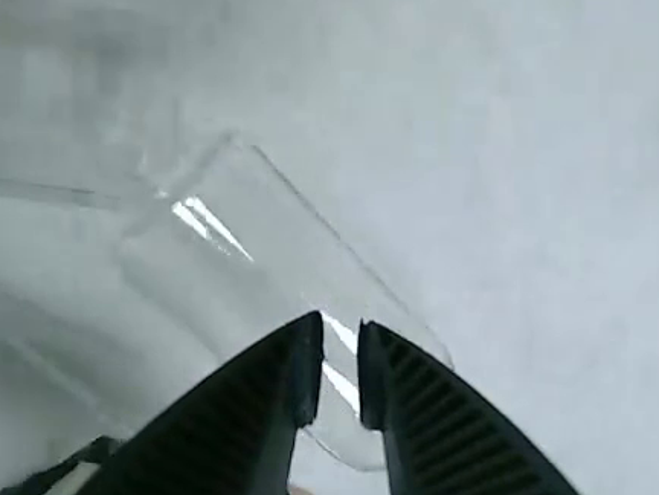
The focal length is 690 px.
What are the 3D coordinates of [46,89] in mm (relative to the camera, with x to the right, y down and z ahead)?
(-70, -39, 180)

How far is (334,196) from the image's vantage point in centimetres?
18.4

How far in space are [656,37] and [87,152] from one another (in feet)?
0.472

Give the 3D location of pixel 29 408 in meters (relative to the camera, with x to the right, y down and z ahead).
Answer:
(-0.096, 0.052, 0.228)

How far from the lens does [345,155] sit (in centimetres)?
17.9

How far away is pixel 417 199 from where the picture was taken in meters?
0.181

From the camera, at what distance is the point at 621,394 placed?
200 millimetres

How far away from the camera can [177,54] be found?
17.3 centimetres

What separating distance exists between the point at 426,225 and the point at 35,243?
10.9 centimetres

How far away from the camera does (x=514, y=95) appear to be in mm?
167

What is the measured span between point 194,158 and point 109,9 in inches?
1.55

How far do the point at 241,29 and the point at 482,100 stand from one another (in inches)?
2.39

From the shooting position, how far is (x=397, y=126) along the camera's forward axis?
17.4 centimetres

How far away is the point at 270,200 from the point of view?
18.6 cm

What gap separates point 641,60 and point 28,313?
0.182 meters

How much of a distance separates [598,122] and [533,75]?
0.067 feet

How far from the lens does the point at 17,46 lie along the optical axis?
0.579ft

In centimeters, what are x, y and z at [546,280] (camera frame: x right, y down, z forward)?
(6.0, 0.9, 18.6)
